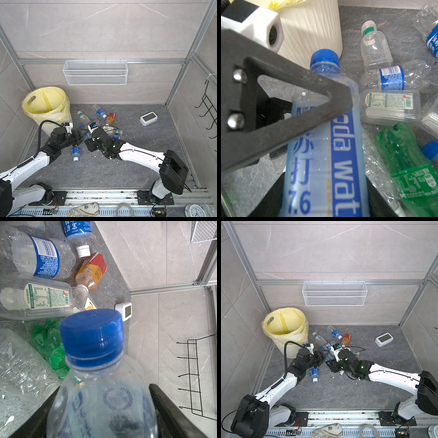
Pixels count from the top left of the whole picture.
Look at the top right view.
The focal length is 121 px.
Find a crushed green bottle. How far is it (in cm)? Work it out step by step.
Location: (407, 159)
Endpoints: (395, 186), (431, 163)
Span in the image = sqrt((431 - 395)**2 + (186 - 163)**2) = 43 px
Physical span ~ 5.8 cm
Distance from the camera = focal length * physical span / span in the image = 121 * 5.8 / 43 = 16.3 cm
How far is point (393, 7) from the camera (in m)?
0.406
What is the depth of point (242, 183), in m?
0.311
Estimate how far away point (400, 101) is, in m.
0.212
